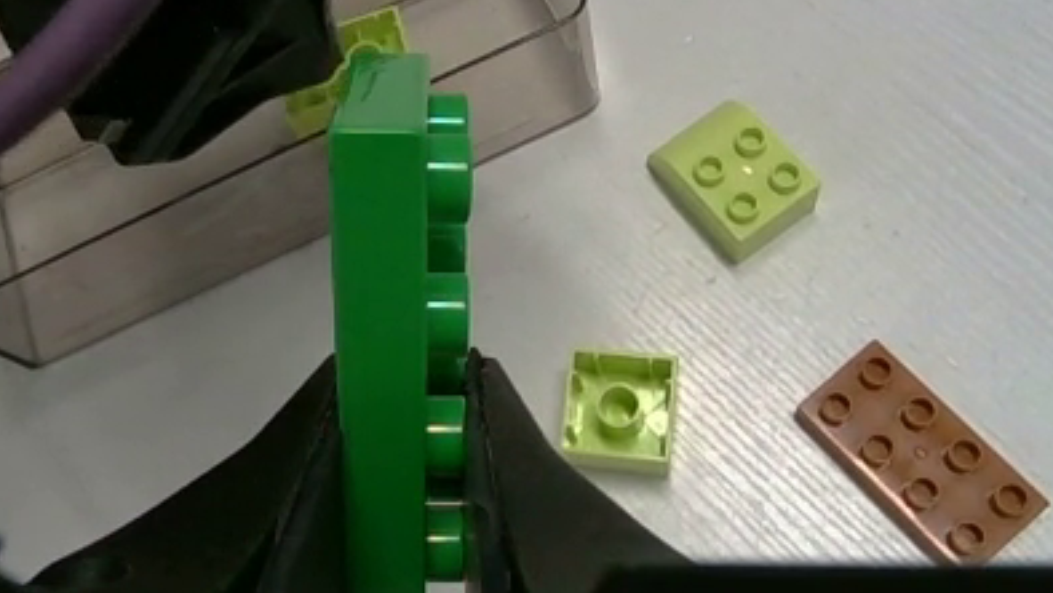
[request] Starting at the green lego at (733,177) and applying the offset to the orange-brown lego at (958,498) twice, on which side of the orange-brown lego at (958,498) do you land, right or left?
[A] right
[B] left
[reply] [A]
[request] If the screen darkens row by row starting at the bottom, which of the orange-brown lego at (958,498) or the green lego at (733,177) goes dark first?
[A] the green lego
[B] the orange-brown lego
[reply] [B]
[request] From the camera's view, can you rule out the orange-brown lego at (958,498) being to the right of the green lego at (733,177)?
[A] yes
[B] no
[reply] [B]
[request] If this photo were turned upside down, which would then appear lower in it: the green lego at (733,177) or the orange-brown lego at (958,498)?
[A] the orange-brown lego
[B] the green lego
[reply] [B]
